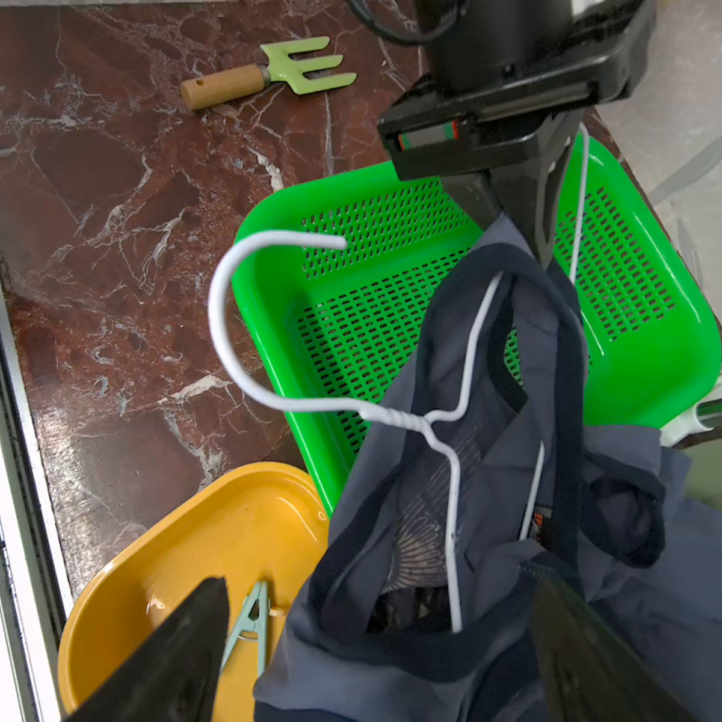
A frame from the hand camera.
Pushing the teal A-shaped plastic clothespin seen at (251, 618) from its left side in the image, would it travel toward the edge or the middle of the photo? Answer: The middle
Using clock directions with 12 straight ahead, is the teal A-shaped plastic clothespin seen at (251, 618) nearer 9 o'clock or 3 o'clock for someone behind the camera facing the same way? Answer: 9 o'clock
